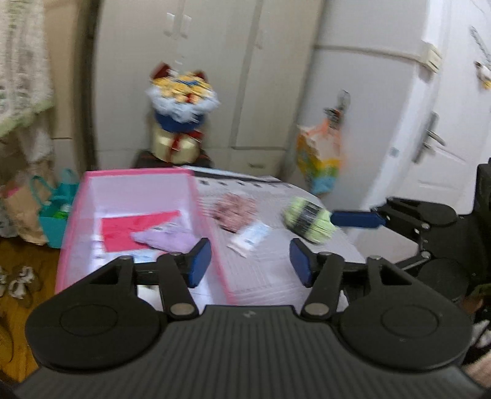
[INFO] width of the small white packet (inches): 1.8
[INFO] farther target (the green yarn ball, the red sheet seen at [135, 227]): green yarn ball
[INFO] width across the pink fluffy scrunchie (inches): 3.9
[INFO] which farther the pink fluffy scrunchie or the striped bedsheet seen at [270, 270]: pink fluffy scrunchie
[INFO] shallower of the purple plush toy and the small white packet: purple plush toy
